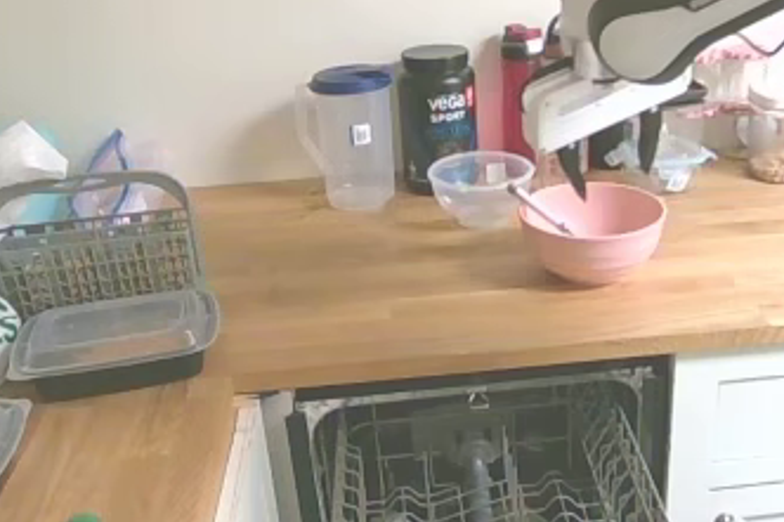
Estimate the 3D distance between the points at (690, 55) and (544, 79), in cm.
20.2
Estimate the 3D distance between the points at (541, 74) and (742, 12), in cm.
25.4
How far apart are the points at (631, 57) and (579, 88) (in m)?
0.17
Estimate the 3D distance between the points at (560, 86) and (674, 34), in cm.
20.0
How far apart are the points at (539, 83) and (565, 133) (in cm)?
6.8
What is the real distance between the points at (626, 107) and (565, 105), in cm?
8.1
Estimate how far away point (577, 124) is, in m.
1.01
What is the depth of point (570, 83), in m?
0.98
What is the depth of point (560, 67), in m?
0.98
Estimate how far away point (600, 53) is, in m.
0.84
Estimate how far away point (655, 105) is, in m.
1.06
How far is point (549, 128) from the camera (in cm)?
100.2
